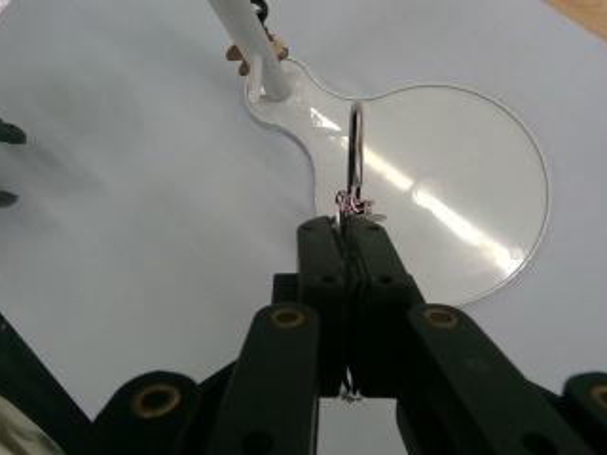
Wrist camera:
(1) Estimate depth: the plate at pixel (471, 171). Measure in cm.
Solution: Roughly 30.4 cm
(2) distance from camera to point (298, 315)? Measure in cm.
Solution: Roughly 7.3 cm
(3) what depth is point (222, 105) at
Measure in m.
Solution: Roughly 0.357 m
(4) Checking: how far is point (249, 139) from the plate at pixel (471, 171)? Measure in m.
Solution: Roughly 0.179 m
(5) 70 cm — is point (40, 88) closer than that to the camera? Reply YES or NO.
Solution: YES
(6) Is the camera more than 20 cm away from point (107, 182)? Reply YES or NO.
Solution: YES
